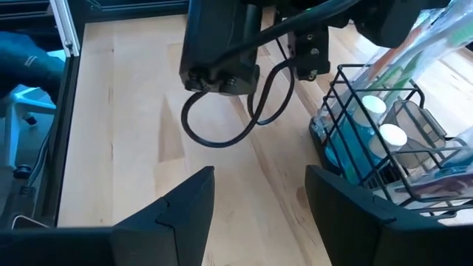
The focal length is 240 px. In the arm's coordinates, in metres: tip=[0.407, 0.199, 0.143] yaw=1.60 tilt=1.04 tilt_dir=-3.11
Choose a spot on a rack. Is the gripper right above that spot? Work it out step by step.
Rack: at (388, 180)
Where the gripper would land: (253, 252)
Gap right in the image ≈ 0.113 m
Gap up in the image ≈ 0.040 m
Image right, in the arm's axes = (cos(yaw), sin(yaw)) = (cos(1.60), sin(1.60)) = (-0.029, 1.000)
Image up, in the arm's axes = (-sin(yaw), cos(yaw)) = (-1.000, -0.029)
Move = gap right × image right + gap up × image up = 0.113 × (-0.029, 1.000) + 0.040 × (-1.000, -0.029) = (-0.043, 0.112) m
Goal = tip + move = (0.407, 0.199) + (-0.043, 0.112) = (0.364, 0.311) m
Distance to move = √((-0.043)² + 0.112²) = 0.120 m
Lined up (within 0.02 m)? 0.120 ≥ 0.02, so no
